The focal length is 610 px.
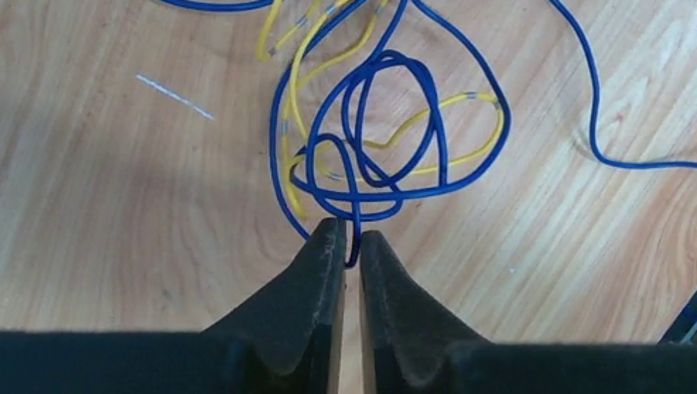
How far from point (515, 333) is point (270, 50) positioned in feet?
0.46

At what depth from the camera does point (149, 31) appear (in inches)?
6.15

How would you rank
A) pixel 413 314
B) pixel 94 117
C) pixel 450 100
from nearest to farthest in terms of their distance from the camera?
pixel 413 314, pixel 94 117, pixel 450 100

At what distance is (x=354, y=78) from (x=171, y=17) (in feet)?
0.17

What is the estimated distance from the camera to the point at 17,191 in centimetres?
16.6

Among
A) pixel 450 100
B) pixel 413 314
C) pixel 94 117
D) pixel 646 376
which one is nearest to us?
pixel 646 376

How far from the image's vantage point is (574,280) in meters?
0.23

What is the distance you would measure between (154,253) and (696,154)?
187 mm

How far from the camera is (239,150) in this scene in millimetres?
176

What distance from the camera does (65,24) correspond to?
0.15 metres

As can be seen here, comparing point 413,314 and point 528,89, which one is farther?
point 528,89

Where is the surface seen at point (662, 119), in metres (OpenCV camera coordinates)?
(0.107, -0.027, 0.205)

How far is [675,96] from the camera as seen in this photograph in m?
0.20

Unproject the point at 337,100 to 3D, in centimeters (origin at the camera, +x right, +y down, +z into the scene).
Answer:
(-0.3, -2.8, 17.6)

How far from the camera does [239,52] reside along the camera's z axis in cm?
16.4

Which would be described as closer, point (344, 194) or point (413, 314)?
point (413, 314)

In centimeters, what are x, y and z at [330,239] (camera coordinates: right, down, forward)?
(-0.4, 0.9, 13.4)

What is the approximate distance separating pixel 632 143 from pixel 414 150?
0.08 metres

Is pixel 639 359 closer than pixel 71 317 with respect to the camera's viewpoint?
Yes

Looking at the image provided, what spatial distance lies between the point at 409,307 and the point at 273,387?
53 millimetres

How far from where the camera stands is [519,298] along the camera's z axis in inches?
8.80

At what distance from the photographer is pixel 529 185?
204 millimetres

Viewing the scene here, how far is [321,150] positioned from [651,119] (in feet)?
0.37
